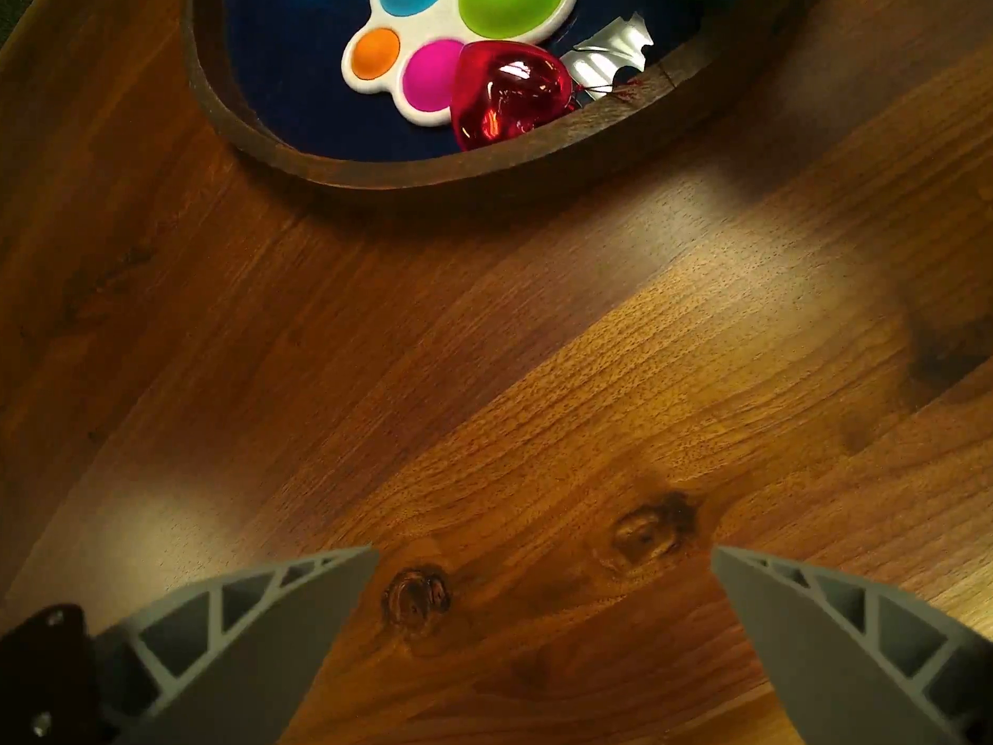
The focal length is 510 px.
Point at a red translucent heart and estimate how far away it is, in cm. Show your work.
Location: (513, 87)
Endpoints: (450, 102), (566, 68)
Apparent size = sqrt((566 - 450)^2 + (102 - 68)^2) = 121 px
Real size ≈ 5.8 cm
Depth = focal length * real size / apparent size = 510 * 5.8 / 121 = 24.4 cm
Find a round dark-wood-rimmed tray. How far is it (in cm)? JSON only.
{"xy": [705, 70], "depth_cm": 20.0}
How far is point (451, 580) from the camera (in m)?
0.289
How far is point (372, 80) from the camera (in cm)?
27.3
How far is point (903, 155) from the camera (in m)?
0.221
